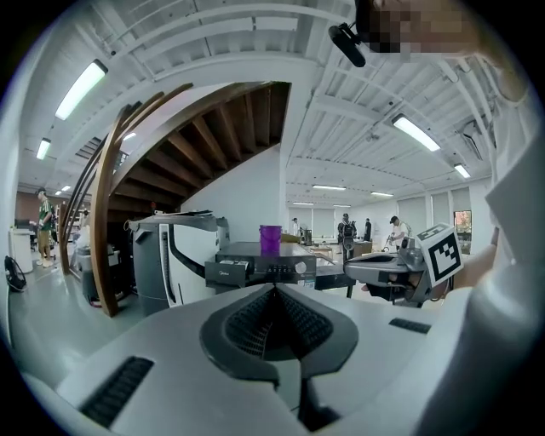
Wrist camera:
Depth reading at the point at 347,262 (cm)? 20.7 cm.
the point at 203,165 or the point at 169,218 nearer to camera The point at 169,218.
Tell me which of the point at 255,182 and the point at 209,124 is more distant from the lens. The point at 255,182.
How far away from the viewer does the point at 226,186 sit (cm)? 207.7 cm.
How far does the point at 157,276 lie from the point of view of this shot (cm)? 69.2 cm.
